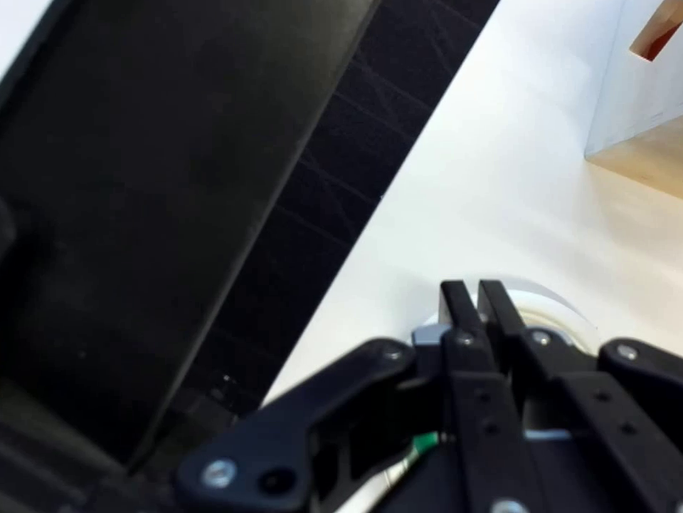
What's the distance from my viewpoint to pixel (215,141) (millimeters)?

149

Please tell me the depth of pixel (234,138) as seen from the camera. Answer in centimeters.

15.0

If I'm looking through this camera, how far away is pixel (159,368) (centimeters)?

14.1

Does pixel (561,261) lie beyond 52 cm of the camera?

no

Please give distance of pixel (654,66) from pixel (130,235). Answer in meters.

0.301

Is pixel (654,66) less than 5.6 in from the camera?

no

